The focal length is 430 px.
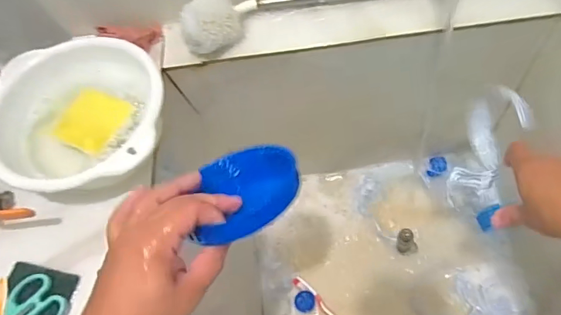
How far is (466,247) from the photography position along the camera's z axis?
84.3cm

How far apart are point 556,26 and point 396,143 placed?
0.448m

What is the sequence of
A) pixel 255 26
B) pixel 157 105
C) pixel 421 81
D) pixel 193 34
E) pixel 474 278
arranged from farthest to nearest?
pixel 421 81
pixel 474 278
pixel 255 26
pixel 193 34
pixel 157 105

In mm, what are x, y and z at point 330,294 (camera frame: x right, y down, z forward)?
(101, 271, 855)

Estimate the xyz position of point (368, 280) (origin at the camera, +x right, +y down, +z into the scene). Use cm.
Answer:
(17.9, 24.7, 85.5)

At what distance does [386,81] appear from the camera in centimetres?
93.9

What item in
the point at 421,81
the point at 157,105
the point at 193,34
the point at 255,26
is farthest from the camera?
the point at 421,81

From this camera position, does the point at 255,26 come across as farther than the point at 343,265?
No

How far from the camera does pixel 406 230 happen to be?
2.604ft

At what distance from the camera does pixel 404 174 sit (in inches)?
36.64

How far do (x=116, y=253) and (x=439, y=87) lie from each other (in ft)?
2.412

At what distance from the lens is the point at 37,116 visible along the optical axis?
58.2cm

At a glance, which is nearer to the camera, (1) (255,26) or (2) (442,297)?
(1) (255,26)

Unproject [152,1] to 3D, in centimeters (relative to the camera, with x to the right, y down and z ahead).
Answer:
(-18.8, -23.3, 66.7)

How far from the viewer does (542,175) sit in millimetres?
408

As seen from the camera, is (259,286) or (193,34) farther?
(259,286)

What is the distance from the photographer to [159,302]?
339mm

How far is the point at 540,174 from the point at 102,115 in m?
0.511

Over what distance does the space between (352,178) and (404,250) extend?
200mm

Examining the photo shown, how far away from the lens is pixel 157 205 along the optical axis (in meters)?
0.385

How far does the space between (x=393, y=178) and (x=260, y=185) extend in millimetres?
586

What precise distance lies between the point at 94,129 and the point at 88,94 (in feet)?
0.146

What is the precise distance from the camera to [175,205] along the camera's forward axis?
14.81 inches
